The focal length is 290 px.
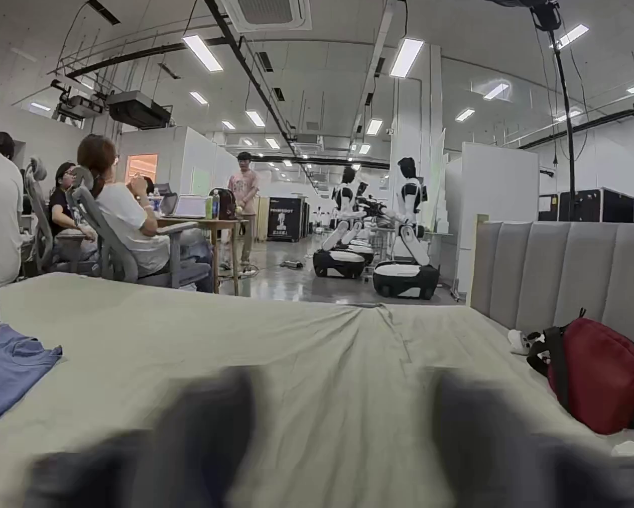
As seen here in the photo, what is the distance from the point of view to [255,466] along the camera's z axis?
0.300 m

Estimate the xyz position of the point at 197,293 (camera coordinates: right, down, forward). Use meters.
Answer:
(-0.478, 0.159, 1.078)

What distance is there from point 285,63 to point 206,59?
2.774 metres

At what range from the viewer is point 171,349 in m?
0.595

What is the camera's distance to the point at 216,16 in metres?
2.940

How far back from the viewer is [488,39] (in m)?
3.981

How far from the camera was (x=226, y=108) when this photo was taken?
6.868 meters

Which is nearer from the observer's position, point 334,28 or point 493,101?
point 334,28

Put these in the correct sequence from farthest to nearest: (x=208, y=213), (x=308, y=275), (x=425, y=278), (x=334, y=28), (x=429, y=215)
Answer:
(x=334, y=28) > (x=308, y=275) > (x=429, y=215) > (x=425, y=278) > (x=208, y=213)

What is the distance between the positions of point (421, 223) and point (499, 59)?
4.938m

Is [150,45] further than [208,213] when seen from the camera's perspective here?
Yes

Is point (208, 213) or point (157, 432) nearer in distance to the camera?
point (157, 432)

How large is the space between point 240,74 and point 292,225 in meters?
3.965

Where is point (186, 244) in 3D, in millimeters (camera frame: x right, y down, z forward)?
(-727, -49, 1501)

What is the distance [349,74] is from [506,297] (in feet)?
22.292

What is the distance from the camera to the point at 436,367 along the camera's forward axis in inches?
22.60

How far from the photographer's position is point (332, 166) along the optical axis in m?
7.308

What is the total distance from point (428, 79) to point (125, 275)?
6.646 metres

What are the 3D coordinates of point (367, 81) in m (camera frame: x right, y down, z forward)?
(1.073, -3.889, 5.620)

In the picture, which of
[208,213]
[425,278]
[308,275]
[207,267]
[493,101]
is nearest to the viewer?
[207,267]

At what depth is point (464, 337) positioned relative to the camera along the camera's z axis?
0.730 meters

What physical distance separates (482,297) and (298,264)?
149.73 inches

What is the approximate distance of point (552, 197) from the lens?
11.242 ft
